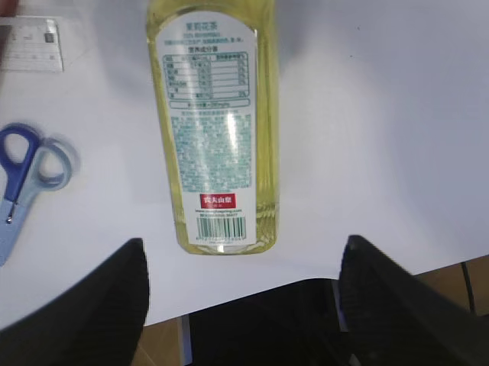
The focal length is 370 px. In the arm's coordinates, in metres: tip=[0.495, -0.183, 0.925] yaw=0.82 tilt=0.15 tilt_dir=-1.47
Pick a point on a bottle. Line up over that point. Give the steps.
Bottle: at (213, 121)
Spot straight below the gripper: (255, 146)
Gap right in the picture ≈ -0.020 m
Gap up in the picture ≈ 0.013 m
Picture right, in the arm's axes = (cos(yaw), sin(yaw)) = (cos(0.82), sin(0.82)) = (0.682, 0.731)
Picture up, in the arm's axes = (-sin(yaw), cos(yaw)) = (-0.731, 0.682)
Move = gap right × picture right + gap up × picture up = -0.020 × (0.682, 0.731) + 0.013 × (-0.731, 0.682) = (-0.023, -0.006) m
New position = tip + move = (0.495, -0.183) + (-0.023, -0.006) = (0.472, -0.189) m
Length of the move = √((-0.023)² + (-0.006)²) = 0.024 m
Lined up to begin with (within 0.02 m)? 0.024 ≥ 0.02, so no
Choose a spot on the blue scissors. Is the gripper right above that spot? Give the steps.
Blue scissors: at (24, 167)
Spot straight below the gripper: (255, 146)
Gap right in the picture ≈ -0.159 m
Gap up in the picture ≈ -0.048 m
Picture right, in the arm's axes = (cos(yaw), sin(yaw)) = (cos(0.82), sin(0.82)) = (0.682, 0.731)
Picture up, in the arm's axes = (-sin(yaw), cos(yaw)) = (-0.731, 0.682)
Move = gap right × picture right + gap up × picture up = -0.159 × (0.682, 0.731) + (-0.048) × (-0.731, 0.682) = (-0.073, -0.149) m
New position = tip + move = (0.495, -0.183) + (-0.073, -0.149) = (0.422, -0.332) m
Length of the move = √((-0.073)² + (-0.149)²) = 0.166 m
Lined up (within 0.02 m)? 0.166 ≥ 0.02, so no
